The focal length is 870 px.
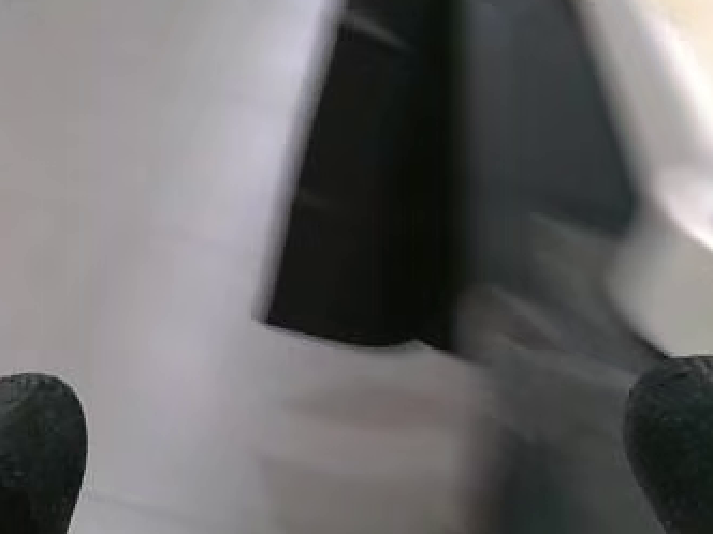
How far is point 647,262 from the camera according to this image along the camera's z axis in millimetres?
258

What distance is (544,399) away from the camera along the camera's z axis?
24.5 cm

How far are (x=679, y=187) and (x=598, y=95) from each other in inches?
6.33

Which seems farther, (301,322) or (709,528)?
(301,322)

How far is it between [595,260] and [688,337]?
5.7 centimetres

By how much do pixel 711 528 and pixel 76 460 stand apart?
0.067 metres

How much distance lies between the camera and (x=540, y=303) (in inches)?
10.89

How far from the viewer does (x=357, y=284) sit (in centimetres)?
92.6

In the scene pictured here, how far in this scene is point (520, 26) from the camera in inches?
18.15

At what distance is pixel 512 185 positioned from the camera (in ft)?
1.079

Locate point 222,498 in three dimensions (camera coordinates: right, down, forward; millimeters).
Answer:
(-147, 254, 937)

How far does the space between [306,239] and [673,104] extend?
609 mm

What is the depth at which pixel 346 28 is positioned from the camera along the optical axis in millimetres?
763

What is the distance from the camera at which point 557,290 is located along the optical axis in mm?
283

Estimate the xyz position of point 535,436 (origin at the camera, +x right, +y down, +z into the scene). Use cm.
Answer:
(4.7, 4.5, 23.4)

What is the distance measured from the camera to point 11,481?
77 millimetres

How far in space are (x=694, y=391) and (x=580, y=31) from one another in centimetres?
40.4

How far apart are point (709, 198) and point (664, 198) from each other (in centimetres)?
1.1

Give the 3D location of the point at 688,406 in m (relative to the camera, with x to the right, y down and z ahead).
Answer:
(0.034, 0.015, 0.093)
